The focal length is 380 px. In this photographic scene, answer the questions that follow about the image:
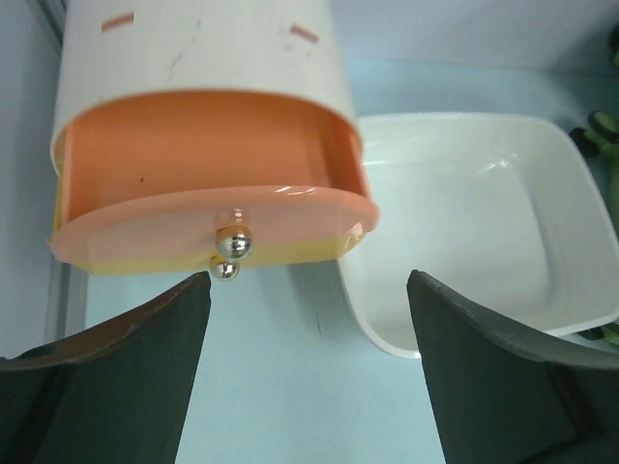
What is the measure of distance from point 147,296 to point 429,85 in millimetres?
507

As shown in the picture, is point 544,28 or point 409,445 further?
point 544,28

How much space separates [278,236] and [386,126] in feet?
0.90

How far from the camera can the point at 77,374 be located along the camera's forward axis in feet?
0.23

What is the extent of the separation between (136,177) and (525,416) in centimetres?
26.1

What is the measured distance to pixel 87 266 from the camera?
25.3 centimetres

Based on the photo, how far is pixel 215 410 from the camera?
0.38m

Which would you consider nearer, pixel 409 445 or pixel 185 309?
pixel 185 309

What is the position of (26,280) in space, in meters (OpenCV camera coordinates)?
(-0.287, 0.046, 0.374)

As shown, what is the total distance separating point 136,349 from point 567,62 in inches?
31.35

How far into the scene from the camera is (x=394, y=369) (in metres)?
0.44

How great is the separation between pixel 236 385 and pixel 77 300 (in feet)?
0.62

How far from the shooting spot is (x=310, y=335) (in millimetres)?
429

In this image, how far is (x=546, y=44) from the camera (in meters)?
0.59

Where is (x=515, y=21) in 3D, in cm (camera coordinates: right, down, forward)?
(29.5, -31.0, 54.3)

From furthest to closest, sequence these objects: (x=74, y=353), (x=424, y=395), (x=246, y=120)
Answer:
(x=424, y=395)
(x=246, y=120)
(x=74, y=353)

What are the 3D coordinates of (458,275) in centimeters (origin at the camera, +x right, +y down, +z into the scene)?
(19.0, 5.3, 49.0)

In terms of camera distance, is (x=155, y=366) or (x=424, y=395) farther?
(x=424, y=395)

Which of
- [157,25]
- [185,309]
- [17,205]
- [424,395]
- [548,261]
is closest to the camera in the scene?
[185,309]

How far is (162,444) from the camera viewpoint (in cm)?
10.9

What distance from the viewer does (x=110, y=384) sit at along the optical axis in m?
0.08

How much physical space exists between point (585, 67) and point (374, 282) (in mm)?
571

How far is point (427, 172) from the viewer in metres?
0.53
